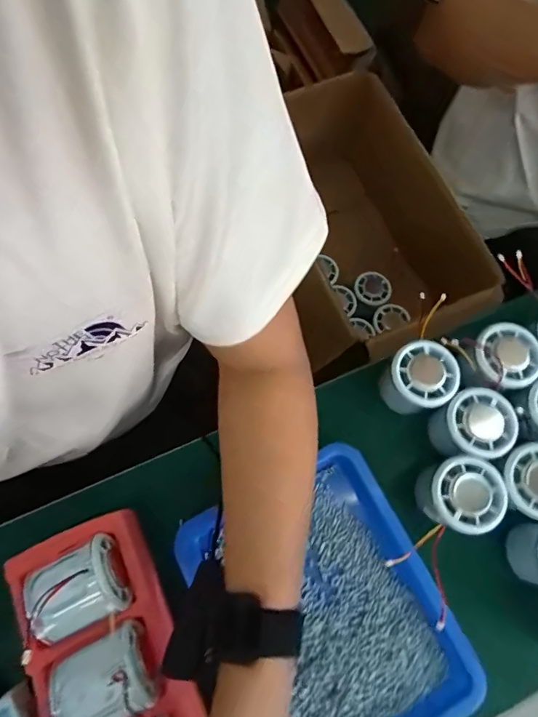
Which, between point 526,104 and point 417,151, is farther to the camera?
point 417,151

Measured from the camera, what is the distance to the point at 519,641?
0.357m

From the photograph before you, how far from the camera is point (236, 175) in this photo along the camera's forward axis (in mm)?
182

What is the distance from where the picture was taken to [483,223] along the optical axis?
2.216 feet

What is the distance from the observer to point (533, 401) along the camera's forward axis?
0.369 meters

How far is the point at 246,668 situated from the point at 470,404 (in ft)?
0.852

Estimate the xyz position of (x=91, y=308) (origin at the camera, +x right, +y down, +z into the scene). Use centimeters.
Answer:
(-7.7, -2.2, 18.8)

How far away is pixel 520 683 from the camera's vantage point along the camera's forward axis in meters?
0.344

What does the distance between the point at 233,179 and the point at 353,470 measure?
0.904ft

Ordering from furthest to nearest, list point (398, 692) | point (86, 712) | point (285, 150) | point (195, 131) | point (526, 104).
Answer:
point (526, 104), point (398, 692), point (86, 712), point (285, 150), point (195, 131)

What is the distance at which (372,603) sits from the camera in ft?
1.189

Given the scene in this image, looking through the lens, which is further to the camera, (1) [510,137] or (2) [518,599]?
(1) [510,137]

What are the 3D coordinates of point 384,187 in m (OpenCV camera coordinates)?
(0.186, -0.273, 0.699)

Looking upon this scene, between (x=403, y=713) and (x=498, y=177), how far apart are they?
0.651 metres

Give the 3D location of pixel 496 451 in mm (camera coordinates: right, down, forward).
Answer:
(184, 75, 352)

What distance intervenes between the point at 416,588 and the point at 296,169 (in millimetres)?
336

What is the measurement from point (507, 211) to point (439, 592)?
550 millimetres

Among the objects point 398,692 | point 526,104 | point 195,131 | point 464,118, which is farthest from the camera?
point 464,118

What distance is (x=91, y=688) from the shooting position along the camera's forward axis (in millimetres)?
287

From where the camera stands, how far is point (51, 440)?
321mm

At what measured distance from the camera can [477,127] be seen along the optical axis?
2.011 feet

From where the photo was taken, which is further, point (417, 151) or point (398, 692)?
point (417, 151)

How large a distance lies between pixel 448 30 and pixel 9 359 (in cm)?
55.0
